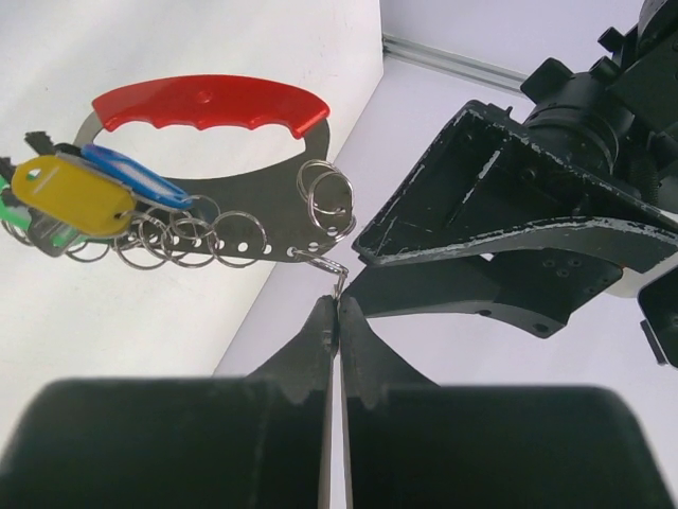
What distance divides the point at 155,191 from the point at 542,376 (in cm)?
68.1

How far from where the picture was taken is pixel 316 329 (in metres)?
0.113

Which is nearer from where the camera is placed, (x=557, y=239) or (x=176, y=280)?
(x=557, y=239)

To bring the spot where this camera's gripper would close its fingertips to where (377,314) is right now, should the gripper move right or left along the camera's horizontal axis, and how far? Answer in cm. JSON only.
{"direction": "right", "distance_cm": 1.9}

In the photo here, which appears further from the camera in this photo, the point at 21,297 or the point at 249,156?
the point at 249,156

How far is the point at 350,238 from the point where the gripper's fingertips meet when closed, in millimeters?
634

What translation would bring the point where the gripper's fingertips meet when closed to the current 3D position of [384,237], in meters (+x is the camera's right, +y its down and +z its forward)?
(0.018, -0.026, 0.008)

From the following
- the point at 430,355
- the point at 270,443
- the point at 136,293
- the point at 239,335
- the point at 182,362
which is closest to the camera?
the point at 270,443

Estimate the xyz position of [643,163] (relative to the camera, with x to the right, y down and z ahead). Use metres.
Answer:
(0.169, -0.053, 0.227)

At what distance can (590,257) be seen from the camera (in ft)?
0.635

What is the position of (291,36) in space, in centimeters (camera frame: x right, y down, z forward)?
(-6.2, -28.8, 53.1)

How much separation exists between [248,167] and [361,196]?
11.76 inches

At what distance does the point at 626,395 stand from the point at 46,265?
78.3 centimetres

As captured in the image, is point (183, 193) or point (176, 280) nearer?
point (183, 193)

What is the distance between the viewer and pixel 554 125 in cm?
21.2

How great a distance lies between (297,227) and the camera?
0.514 ft

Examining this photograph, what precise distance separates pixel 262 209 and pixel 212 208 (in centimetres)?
2.0

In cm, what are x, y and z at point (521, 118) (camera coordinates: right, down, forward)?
(35.9, -27.9, 81.1)

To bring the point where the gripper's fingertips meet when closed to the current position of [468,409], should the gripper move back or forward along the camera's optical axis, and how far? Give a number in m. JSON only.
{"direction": "back", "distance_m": 0.117}

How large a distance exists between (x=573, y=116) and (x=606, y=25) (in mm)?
614

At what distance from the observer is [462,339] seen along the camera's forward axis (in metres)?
0.700

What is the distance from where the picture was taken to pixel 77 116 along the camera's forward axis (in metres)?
0.318

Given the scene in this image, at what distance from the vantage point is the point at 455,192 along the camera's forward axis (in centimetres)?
16.8

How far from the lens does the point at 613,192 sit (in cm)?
16.4

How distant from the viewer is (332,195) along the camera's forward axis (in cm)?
15.5

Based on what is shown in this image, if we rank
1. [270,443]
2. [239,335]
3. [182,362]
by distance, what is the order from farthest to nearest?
[239,335] → [182,362] → [270,443]

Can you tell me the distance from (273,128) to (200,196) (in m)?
0.452
